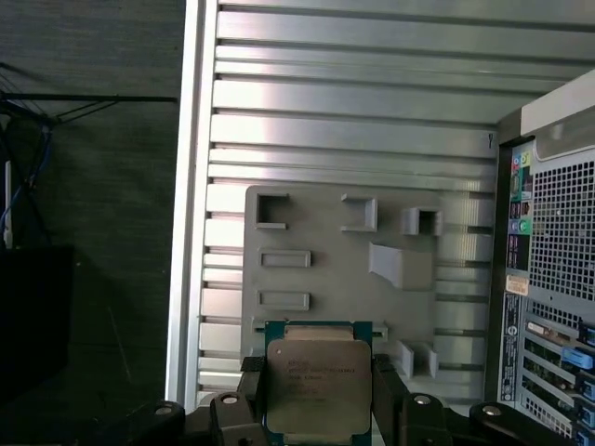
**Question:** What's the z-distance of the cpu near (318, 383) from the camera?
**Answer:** 5.9 in

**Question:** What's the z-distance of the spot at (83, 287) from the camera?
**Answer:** 50.0 in

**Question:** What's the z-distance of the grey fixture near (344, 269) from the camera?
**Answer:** 16.4 in

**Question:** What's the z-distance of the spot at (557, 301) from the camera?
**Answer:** 12.7 in

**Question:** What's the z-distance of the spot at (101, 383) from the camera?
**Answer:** 50.0 in

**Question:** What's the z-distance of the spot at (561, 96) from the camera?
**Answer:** 12.2 in

